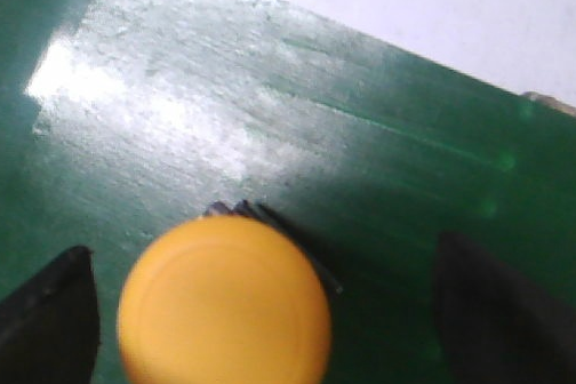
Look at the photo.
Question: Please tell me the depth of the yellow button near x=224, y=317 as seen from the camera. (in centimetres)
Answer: Approx. 9.9 centimeters.

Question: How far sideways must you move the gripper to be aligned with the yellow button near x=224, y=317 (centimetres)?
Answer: 0.8 centimeters left.

